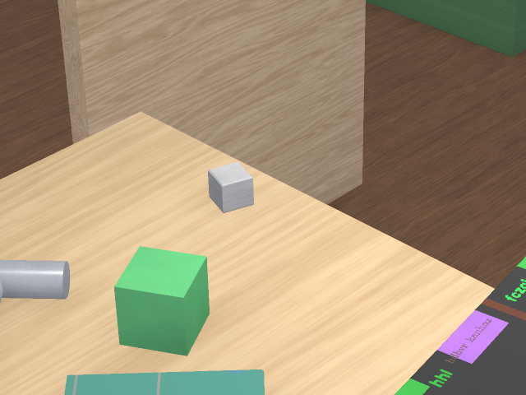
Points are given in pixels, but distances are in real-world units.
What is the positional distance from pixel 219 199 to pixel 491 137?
1679mm

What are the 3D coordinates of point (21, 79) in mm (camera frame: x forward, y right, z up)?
(2965, -493, 241)

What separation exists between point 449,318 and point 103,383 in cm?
24.5

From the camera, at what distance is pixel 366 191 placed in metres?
2.580

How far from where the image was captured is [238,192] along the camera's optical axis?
111.5 cm

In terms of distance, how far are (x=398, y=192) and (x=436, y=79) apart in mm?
433

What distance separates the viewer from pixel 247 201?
1.123 metres

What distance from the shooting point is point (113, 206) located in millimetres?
1131

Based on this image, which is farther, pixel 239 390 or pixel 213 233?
pixel 213 233

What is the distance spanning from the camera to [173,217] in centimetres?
111.6

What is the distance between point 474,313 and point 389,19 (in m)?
2.553

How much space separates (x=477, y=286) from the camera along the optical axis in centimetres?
103.2

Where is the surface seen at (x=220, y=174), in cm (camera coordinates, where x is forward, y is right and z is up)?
(111.8, -3.3, 1.8)

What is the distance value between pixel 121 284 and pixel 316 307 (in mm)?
143

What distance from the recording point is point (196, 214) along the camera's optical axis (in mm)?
1119

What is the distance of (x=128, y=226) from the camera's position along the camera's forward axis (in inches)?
43.58

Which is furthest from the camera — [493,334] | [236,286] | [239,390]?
[236,286]

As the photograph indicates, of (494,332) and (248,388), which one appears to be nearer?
(494,332)

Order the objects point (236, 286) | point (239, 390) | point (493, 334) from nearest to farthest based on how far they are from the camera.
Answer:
point (493, 334) < point (239, 390) < point (236, 286)

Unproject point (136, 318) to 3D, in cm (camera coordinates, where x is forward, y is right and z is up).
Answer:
(96.9, -8.5, -8.1)

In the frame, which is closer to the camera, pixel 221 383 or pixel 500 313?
pixel 500 313

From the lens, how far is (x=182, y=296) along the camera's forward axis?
3.112 feet

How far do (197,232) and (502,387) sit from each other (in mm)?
512
